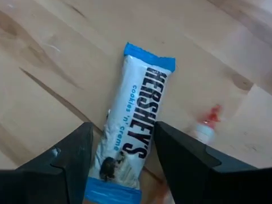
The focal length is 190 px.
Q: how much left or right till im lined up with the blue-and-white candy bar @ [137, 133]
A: Right 0.4 centimeters
